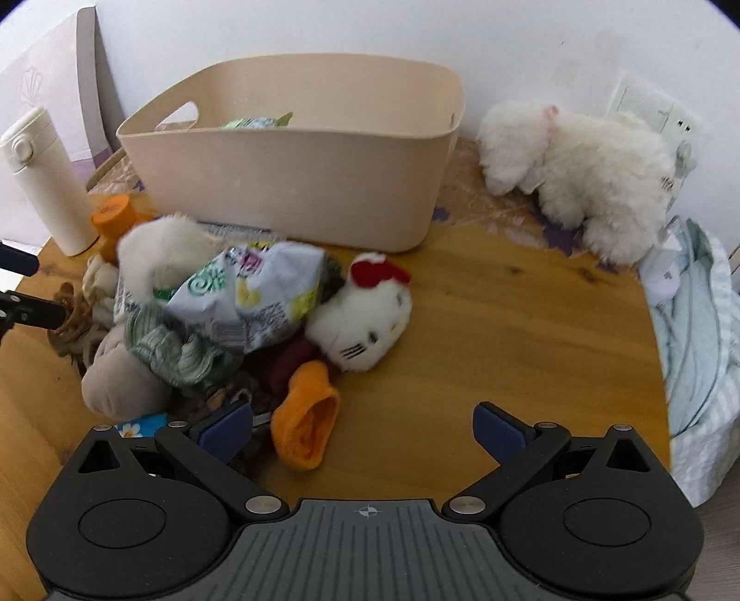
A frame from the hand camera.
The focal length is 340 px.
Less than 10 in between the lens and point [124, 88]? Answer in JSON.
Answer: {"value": false}
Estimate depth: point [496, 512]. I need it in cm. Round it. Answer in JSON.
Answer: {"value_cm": 5}
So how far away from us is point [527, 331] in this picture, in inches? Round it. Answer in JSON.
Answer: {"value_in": 10}
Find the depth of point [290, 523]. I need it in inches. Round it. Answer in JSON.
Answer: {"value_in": 2}
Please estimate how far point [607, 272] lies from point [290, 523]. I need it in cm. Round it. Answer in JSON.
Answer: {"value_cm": 36}
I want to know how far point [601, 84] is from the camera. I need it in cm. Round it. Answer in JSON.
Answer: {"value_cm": 27}
